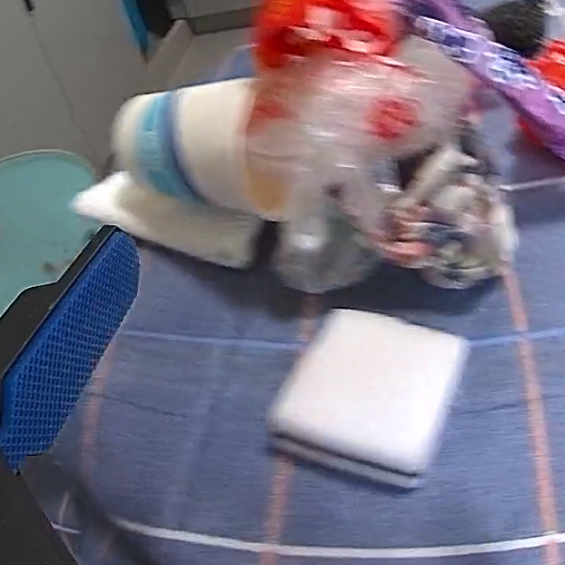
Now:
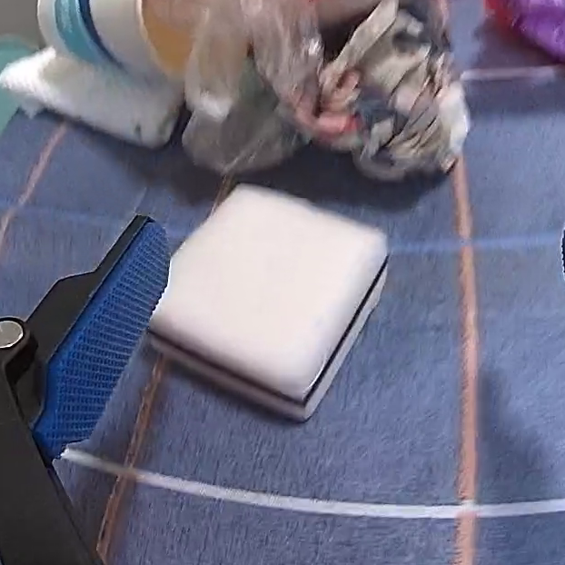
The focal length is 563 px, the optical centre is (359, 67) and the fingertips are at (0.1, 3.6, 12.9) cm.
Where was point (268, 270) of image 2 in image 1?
[376, 378]
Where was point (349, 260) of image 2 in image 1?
[439, 362]
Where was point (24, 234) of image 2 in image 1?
[128, 354]
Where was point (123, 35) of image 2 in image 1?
[213, 178]
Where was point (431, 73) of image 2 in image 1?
[484, 196]
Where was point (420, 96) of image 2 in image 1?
[477, 219]
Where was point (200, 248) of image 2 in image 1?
[313, 362]
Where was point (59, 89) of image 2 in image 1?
[138, 217]
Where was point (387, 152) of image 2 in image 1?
[454, 268]
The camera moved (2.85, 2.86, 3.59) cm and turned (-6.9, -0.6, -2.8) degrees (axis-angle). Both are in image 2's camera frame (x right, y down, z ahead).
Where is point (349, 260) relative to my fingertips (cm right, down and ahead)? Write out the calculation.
In image 1: (439, 362)
Lens distortion: too large to triangulate
Depth by eye: about 14.8 cm
Right of the camera: about -0.3 cm
Down from the camera: about 5.3 cm
From the fingertips = (right, down, depth) - fingertips = (-0.3, 5.3, 14.8) - (0.1, 3.6, 12.9) = (-0.4, 1.7, 1.9) cm
Would the fingertips close on that exact spot? no
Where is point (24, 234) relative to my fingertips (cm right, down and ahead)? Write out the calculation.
In image 1: (128, 354)
Lens distortion: too large to triangulate
Depth by eye: about 18.8 cm
Right of the camera: about -13.3 cm
Down from the camera: about 6.7 cm
From the fingertips = (right, down, depth) - fingertips = (-13.3, 6.7, 18.8) - (0.1, 3.6, 12.9) = (-13.4, 3.1, 5.9) cm
Would the fingertips close on that exact spot? no
